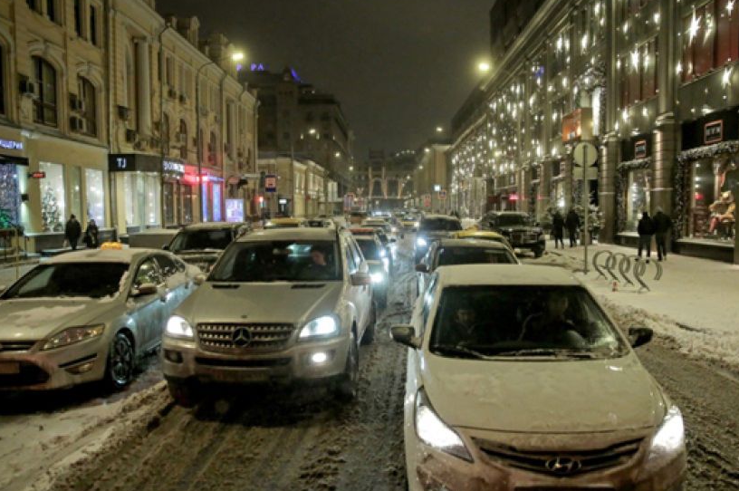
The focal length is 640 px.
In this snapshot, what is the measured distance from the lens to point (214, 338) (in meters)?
6.27

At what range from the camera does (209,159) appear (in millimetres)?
51996

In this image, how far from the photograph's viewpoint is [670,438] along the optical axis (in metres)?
3.73

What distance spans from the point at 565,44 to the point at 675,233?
21.5m

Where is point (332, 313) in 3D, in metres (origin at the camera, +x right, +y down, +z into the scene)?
(-0.37, 0.70, 6.55)

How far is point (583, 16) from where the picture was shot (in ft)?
129

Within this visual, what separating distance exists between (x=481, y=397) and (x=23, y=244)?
82.9 feet

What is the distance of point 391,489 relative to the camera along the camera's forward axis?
4592 millimetres

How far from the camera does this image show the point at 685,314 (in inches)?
465

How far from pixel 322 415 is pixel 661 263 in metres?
18.9

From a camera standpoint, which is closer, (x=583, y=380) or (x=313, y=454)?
(x=583, y=380)

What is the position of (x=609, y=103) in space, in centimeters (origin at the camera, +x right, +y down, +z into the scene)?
(1263, -744, 3334)

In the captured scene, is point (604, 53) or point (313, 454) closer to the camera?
point (313, 454)

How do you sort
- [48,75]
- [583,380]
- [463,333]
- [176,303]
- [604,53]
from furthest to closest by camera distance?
1. [604,53]
2. [48,75]
3. [176,303]
4. [463,333]
5. [583,380]

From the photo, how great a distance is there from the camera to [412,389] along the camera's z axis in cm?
440

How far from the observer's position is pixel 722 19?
71.3 feet

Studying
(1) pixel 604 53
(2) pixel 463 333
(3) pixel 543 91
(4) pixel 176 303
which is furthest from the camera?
(3) pixel 543 91

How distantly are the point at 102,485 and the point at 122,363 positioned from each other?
2.94 meters

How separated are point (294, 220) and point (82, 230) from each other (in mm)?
14127

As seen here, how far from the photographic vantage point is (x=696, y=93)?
23492 millimetres

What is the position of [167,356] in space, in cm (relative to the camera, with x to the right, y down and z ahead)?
(-201, 111, 643)

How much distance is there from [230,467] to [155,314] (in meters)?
3.97

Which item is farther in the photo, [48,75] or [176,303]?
[48,75]
